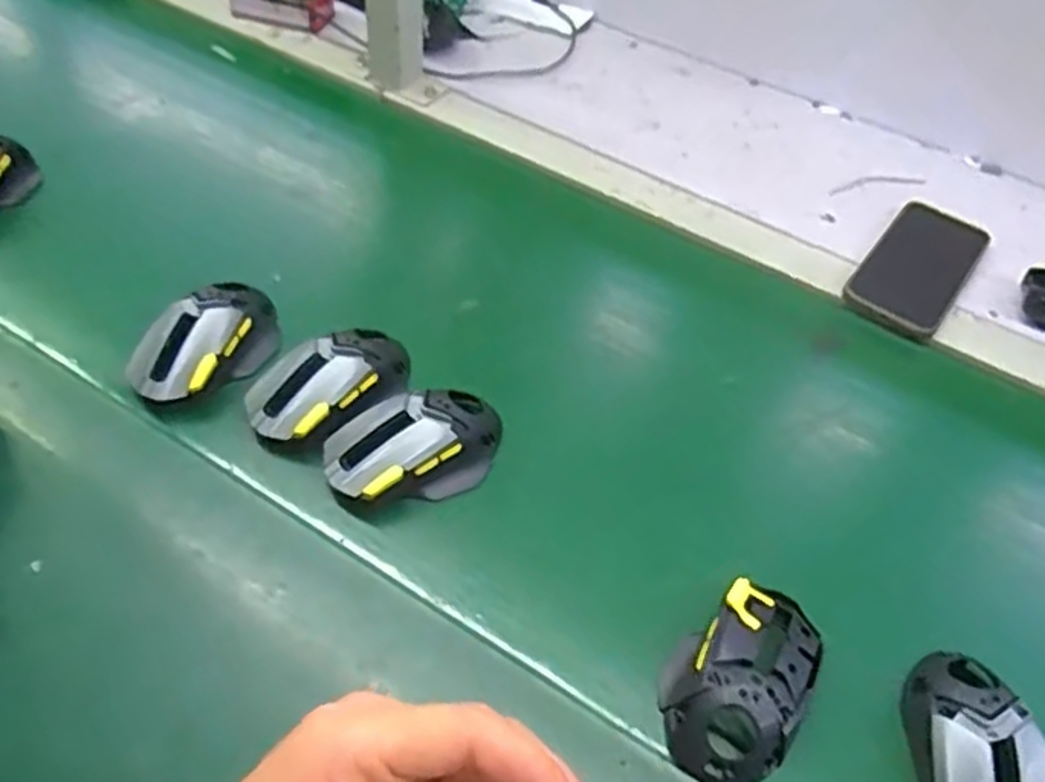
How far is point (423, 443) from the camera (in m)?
0.54
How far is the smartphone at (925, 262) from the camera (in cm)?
72.3
